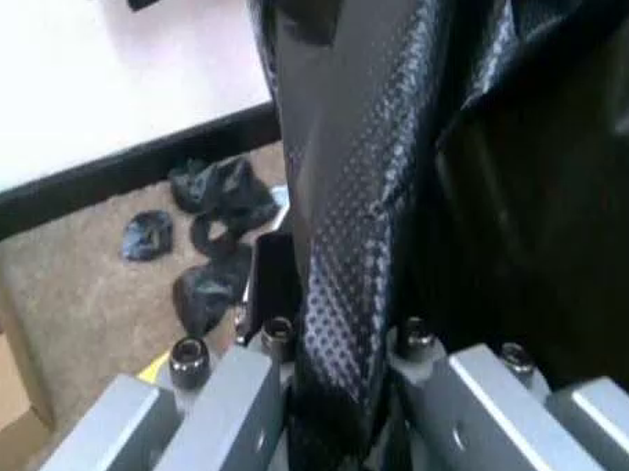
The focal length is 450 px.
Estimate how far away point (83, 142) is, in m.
0.499
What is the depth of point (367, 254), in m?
0.086
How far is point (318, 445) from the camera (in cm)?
9.0
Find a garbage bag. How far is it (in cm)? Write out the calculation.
Pixel: (149, 231)
Opposite edges: (125, 235), (172, 235)
Apparent size = 172 − 125 = 47 px
Real size ≈ 5.5 cm
Distance = focal length × real size / apparent size = 450 × 5.5 / 47 = 52.7 cm
